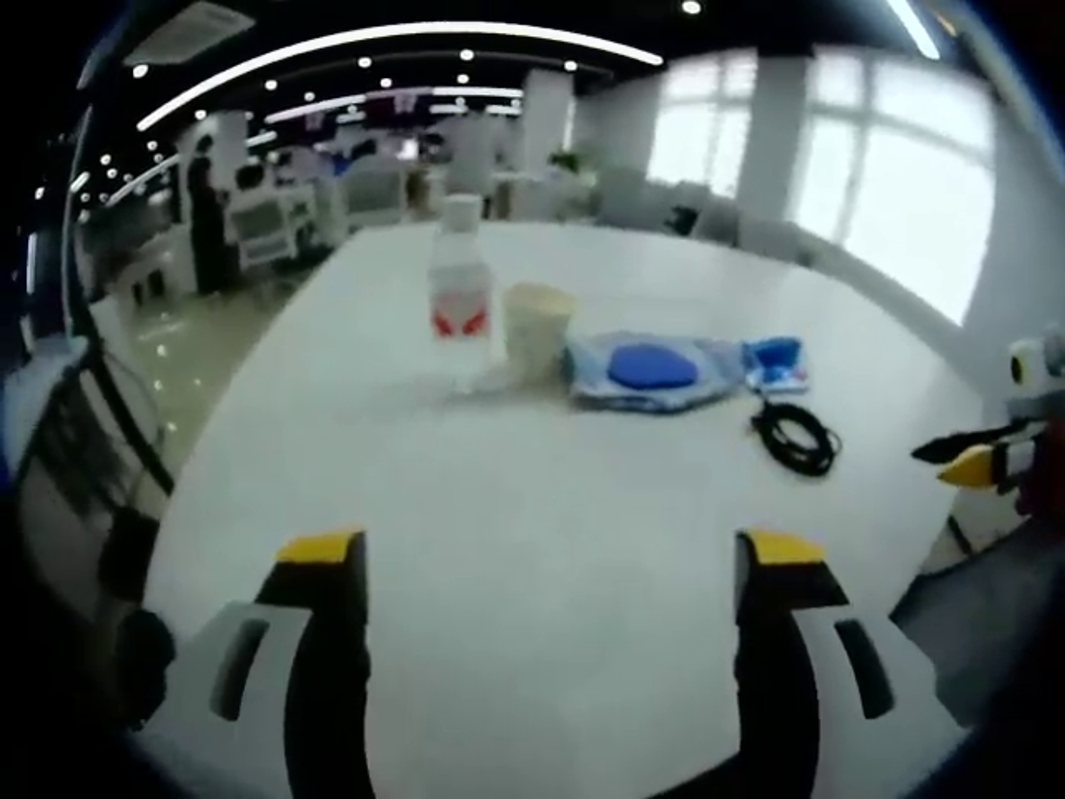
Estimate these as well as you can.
Edge to edge, how wide is the paper cup at (538, 312)?
roughly 5.4 centimeters

Before I go further, how long is the paper cup at (538, 312)?
roughly 9.1 centimeters

the depth at the paper cup at (538, 312)?
roughly 29.9 centimeters

